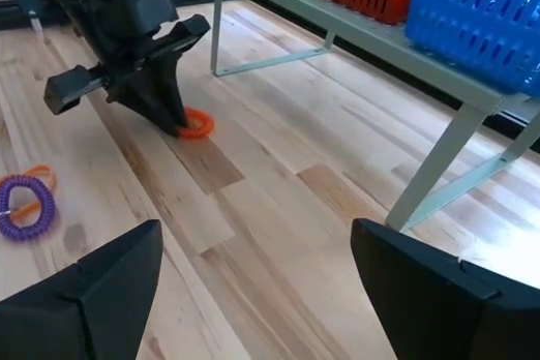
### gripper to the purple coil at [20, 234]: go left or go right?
Left.

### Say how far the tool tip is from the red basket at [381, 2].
22.4 cm.

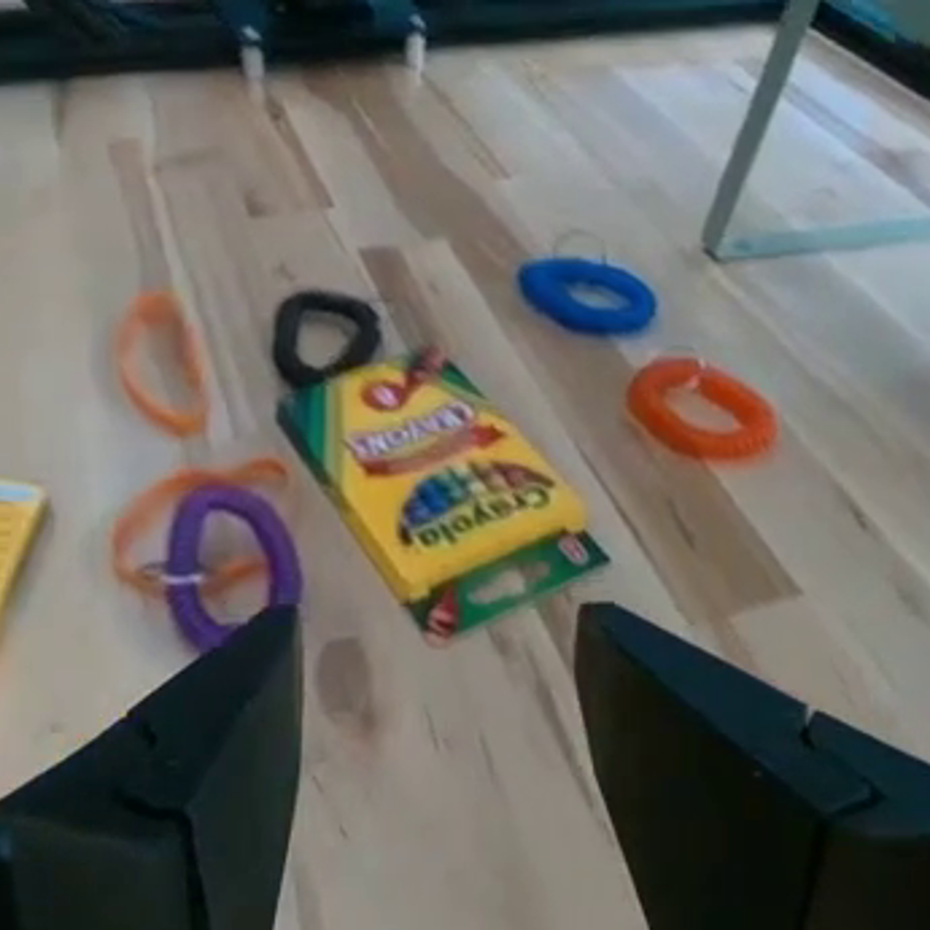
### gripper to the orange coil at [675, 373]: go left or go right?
Right.

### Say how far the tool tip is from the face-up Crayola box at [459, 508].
18.2 cm.

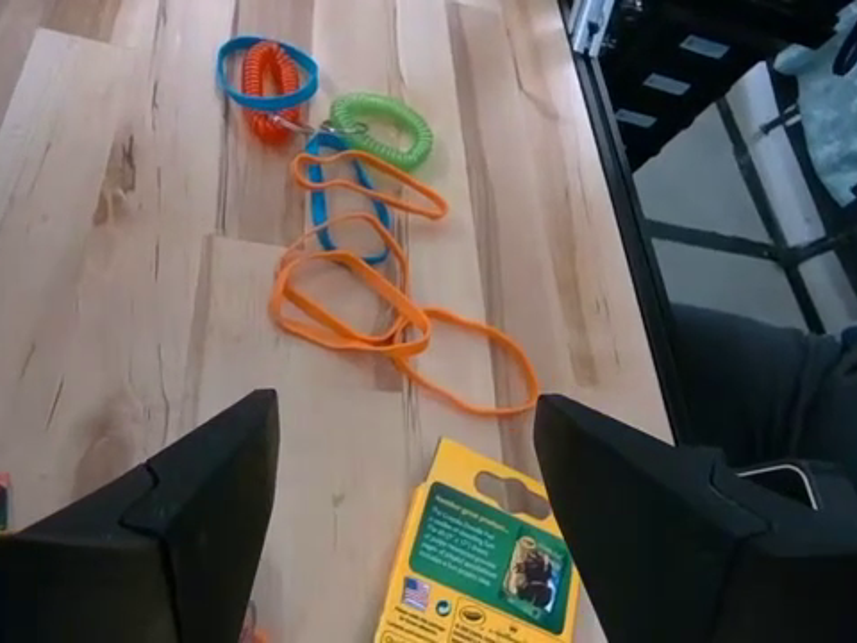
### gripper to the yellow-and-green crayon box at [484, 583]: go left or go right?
Right.

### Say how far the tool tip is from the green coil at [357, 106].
23.2 cm.

